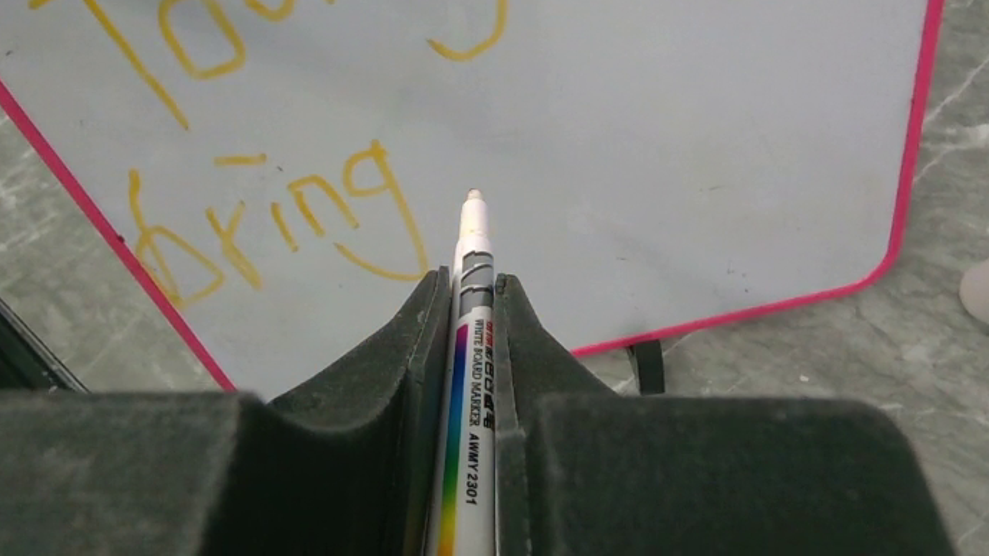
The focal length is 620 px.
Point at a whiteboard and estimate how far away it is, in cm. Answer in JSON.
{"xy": [619, 45], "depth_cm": 23.7}
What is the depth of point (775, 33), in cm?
23.8
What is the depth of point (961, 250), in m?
0.335
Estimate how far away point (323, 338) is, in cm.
31.1
